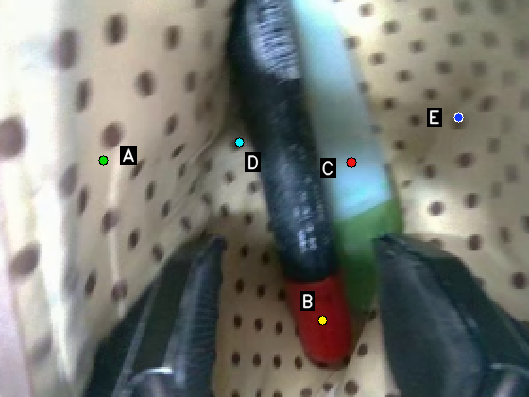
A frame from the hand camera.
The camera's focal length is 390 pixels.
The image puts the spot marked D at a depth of 5 inches.
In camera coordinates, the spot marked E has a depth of 4 inches.
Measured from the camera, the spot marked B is 4 inches away.
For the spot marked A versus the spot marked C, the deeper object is the spot marked C.
